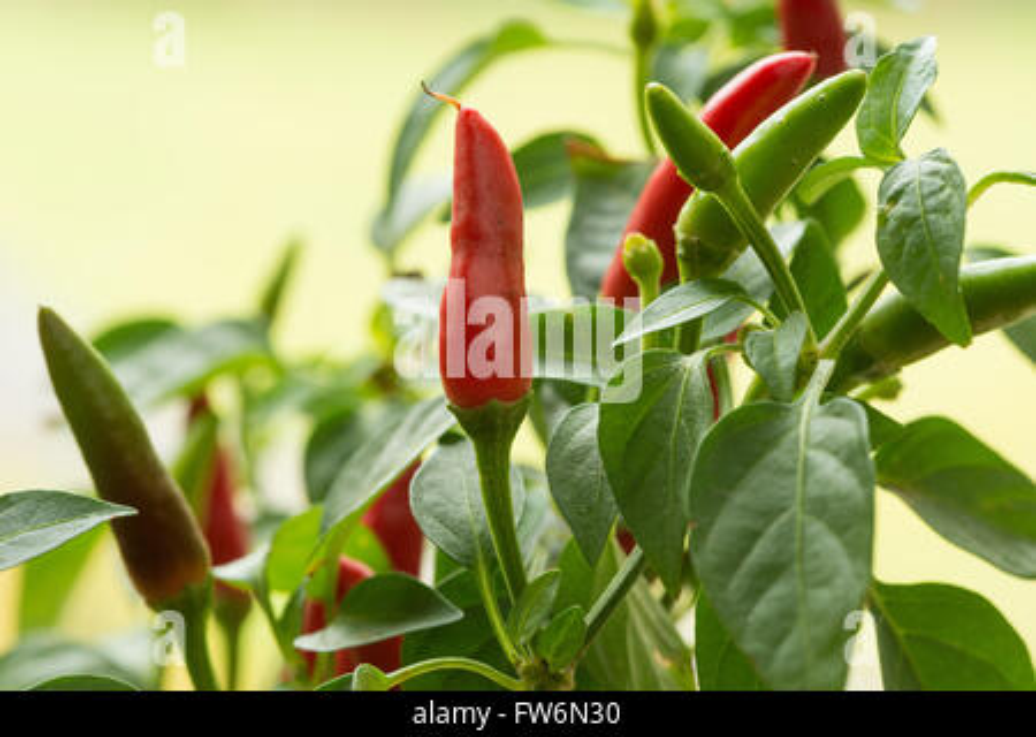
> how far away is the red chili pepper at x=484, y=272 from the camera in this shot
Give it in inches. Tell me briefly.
Roughly 11.9 in.
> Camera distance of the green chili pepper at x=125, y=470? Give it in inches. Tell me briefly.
Somewhere near 13.3 in.
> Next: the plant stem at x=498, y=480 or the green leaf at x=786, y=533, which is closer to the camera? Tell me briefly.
It's the green leaf.
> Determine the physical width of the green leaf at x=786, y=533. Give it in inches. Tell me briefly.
Around 1.0 in, I'd say.
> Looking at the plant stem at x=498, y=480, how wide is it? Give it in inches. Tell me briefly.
0.2 in wide.
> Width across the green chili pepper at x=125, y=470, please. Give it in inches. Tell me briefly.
0.5 in wide.
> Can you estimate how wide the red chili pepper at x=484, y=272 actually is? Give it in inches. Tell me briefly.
About 0.5 in across.
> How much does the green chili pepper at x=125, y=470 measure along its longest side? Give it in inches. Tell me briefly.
About 2.2 in, I think.
